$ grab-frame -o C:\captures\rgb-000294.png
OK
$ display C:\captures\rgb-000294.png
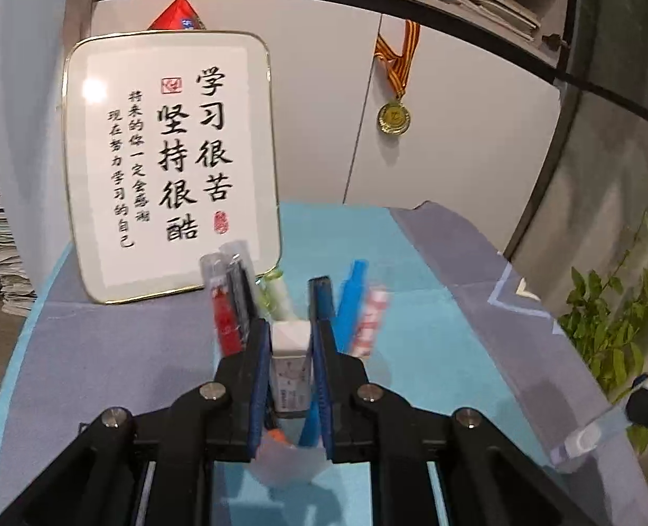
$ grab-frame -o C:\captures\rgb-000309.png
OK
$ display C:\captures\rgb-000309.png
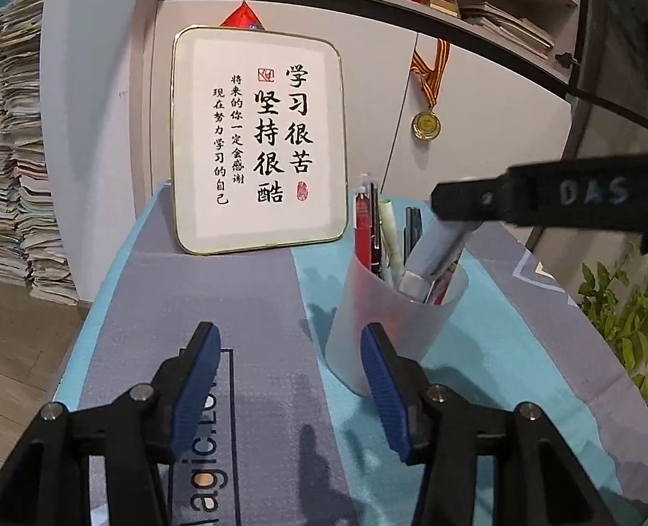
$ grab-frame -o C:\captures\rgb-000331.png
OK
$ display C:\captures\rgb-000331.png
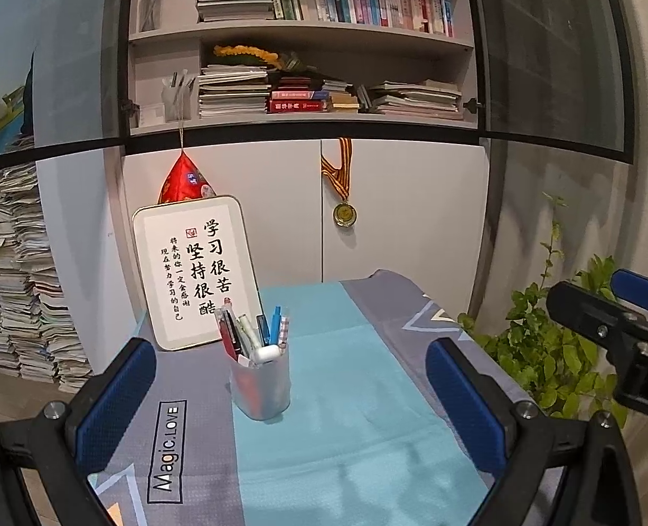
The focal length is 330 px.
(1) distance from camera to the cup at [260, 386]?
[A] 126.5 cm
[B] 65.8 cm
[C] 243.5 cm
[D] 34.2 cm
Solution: [D]
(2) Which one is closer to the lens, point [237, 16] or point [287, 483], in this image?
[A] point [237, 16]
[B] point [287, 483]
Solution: [B]
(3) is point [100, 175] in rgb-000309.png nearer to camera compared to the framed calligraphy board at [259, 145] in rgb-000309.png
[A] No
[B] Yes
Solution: [A]
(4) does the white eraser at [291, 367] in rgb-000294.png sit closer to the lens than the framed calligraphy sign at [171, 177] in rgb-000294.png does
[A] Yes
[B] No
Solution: [A]
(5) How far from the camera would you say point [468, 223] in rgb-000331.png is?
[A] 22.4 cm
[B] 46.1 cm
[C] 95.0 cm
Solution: [C]
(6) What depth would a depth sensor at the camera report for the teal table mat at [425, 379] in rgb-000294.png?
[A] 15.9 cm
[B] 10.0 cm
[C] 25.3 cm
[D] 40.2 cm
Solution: [C]
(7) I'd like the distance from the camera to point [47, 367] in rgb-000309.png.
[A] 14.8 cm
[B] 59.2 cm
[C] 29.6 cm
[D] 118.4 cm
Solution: [B]
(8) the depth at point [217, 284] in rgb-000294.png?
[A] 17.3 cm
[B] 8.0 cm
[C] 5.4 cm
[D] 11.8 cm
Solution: [D]
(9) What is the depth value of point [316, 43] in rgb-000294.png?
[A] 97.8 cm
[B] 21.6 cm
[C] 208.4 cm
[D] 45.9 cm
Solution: [D]
